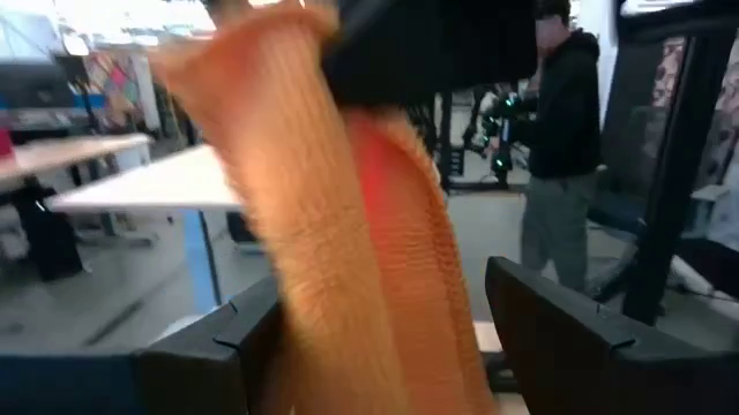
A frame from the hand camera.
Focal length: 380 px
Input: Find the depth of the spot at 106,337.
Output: It's about 7.2 ft away.
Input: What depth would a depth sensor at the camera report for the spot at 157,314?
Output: It's about 7.9 ft away.
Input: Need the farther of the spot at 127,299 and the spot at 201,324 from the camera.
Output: The spot at 127,299 is further away.
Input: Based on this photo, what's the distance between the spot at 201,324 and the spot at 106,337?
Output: The distance is about 8.9 ft.
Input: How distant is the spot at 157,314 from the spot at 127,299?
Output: 1.1 ft or so.
